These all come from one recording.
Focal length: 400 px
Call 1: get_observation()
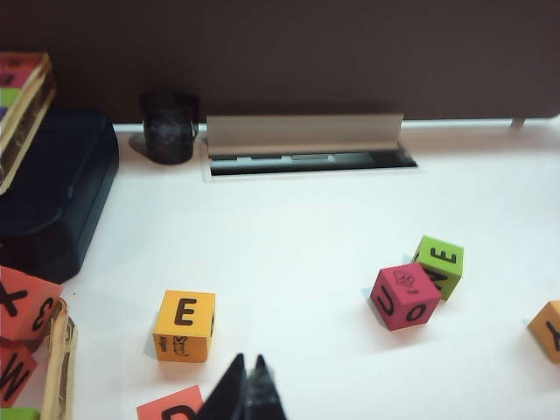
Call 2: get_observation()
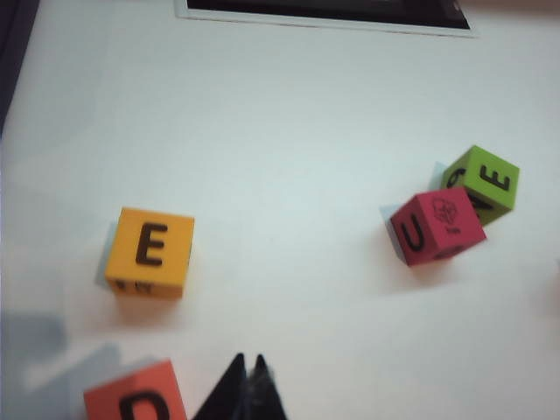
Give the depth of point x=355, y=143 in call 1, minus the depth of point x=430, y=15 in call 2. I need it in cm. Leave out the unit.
22.9
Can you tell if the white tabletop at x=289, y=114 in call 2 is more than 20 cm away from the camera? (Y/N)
Y
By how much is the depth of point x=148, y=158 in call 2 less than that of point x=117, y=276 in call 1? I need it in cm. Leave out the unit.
11.6
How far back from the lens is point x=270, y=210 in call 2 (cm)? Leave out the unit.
36.2
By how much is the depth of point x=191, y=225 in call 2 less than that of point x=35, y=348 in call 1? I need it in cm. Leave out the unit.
10.1
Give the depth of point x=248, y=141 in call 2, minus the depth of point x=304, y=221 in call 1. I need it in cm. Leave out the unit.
-19.2
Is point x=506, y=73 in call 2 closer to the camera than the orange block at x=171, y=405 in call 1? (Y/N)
N
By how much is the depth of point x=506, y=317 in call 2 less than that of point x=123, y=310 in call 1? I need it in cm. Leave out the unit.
6.9
